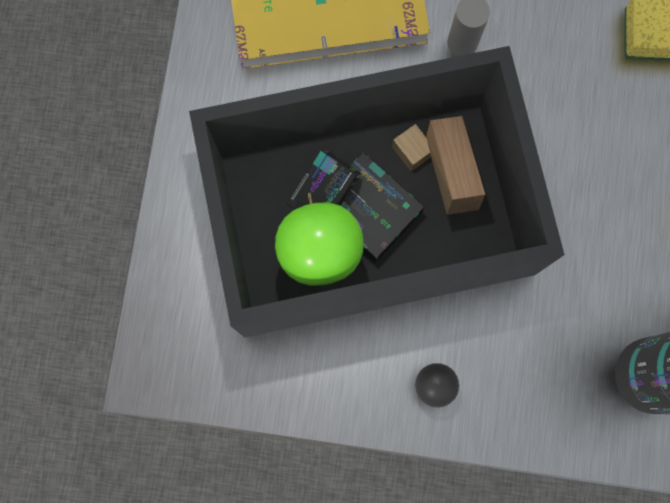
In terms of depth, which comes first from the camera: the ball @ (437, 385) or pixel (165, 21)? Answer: The ball @ (437, 385)
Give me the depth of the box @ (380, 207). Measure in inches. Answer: Approximately 34.5 inches
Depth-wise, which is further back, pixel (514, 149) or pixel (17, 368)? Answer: Pixel (17, 368)
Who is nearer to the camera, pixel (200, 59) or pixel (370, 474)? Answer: Pixel (200, 59)
